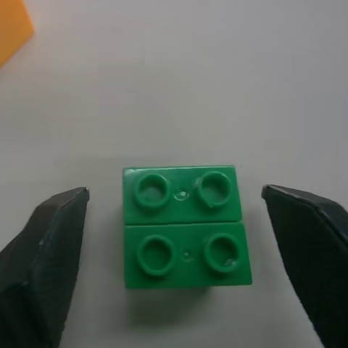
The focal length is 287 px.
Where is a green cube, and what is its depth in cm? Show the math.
Location: (185, 228)
Opposite edges: (185, 167), (188, 288)
Size in pixels = sqrt((188 - 185)^2 + (288 - 167)^2) = 121 px
Physical size: about 3.6 cm
Depth = focal length * physical size / size in pixels = 287 * 3.6 / 121 = 8.5 cm
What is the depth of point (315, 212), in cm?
7.1
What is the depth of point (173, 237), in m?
0.085
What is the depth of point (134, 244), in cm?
8.5
